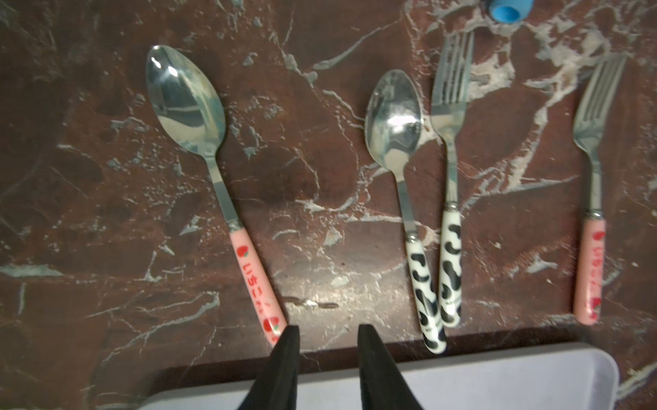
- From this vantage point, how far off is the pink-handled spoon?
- Roughly 141 mm from the viewpoint.
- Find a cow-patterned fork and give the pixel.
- <449, 170>
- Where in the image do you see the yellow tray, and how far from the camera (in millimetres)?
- This photo doesn't show any yellow tray.
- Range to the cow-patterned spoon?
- Looks like 154 mm.
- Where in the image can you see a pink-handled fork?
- <592, 185>
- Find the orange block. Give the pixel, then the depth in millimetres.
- No orange block in view, so I can't say.
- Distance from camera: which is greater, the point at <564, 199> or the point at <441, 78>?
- The point at <564, 199>.
